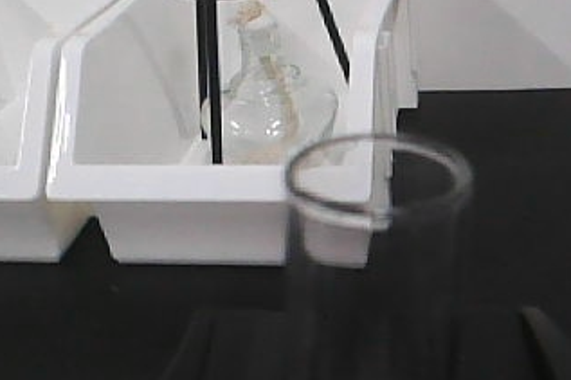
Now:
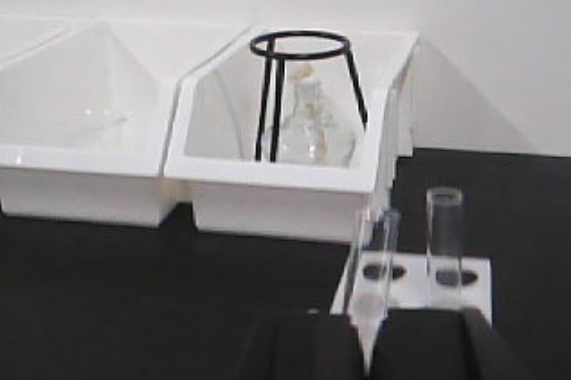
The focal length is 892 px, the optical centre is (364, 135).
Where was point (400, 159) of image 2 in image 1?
[402, 114]
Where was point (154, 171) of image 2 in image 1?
[30, 193]
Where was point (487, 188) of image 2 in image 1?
[526, 150]
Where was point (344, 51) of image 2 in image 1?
out of view
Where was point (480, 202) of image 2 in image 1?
[520, 175]
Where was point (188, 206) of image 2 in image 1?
[99, 224]
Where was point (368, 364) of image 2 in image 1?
on the gripper
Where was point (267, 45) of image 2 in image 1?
out of view
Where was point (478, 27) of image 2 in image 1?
out of view
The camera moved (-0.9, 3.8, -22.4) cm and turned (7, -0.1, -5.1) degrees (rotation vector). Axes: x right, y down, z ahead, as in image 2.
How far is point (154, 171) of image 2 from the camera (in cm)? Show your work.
Same point in image 1: (30, 193)
Lens distortion: small
Without the rotation = (30, 193) rotated by (-7, 0.1, 5.1) degrees = (19, 273)
Shift in x = 19 − 154 = -135 px
Pixels from centre = 19 − 364 = -345 px
Depth = (focal length × move right − pixels from centre × move ahead) / shift = (892 × (-0.9) − (-345) × (-22.4)) / (-135) = (-802.8 − 7728) / (-135) = -8530.8 / (-135) = 63.2 cm
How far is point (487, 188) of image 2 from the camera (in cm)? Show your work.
Same point in image 1: (526, 150)
Lens distortion: small
Without the rotation = (526, 150) rotated by (-7, 0.1, 5.1) degrees = (522, 274)
Shift in y = 274 − 188 = 86 px
Pixels from centre = 274 − 135 = 139 px
Depth = (focal length × move down − pixels from centre × move ahead) / shift = (892 × 3.8 − 139 × (-22.4)) / 86 = (3389.6 − (-3113.6)) / 86 = 6503.2 / 86 = 75.6 cm
